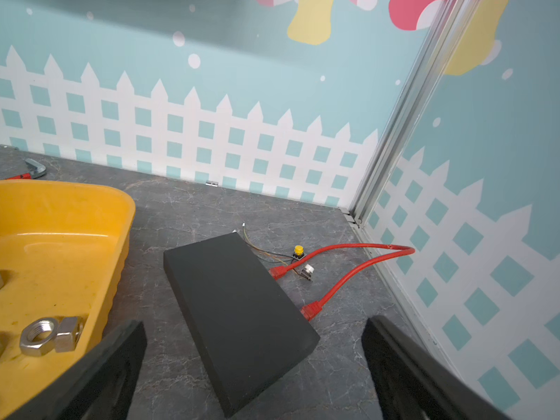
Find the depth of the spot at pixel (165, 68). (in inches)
The spot at pixel (165, 68) sits about 15.3 inches away.
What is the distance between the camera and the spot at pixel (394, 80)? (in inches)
Roughly 17.8 inches from the viewpoint.
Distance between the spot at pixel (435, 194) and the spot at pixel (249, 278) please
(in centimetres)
I'd say 32.6 centimetres.
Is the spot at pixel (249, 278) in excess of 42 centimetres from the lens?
No.
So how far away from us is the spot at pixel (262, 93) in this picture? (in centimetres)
The spot at pixel (262, 93) sits about 43.3 centimetres away.
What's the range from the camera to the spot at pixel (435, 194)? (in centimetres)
Roughly 40.4 centimetres.
